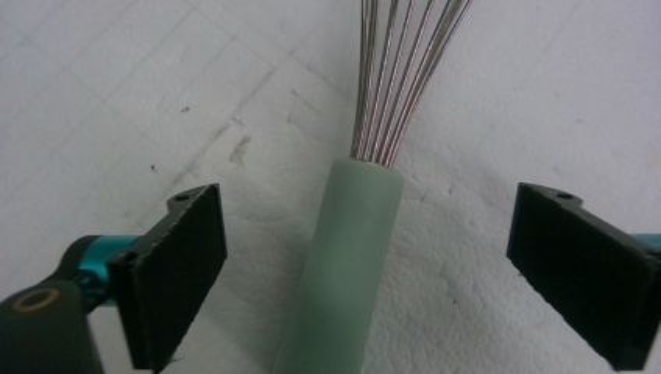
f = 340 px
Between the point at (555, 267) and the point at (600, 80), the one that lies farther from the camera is the point at (600, 80).
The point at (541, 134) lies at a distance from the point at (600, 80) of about 0.033 metres.
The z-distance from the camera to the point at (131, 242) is 0.064 metres.
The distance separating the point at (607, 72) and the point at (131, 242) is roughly 0.164 metres.
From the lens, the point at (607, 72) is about 0.127 metres away.
